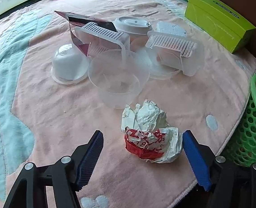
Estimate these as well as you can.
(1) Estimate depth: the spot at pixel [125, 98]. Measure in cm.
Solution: Approximately 17.5 cm
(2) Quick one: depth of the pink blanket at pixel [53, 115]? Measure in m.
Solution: Approximately 0.155 m
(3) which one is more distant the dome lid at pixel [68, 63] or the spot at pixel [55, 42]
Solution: The spot at pixel [55, 42]
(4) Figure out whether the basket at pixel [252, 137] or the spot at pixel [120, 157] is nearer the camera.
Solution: The spot at pixel [120, 157]
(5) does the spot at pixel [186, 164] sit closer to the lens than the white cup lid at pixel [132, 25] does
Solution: Yes
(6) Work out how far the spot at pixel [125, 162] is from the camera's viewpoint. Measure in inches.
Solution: Approximately 5.4 in
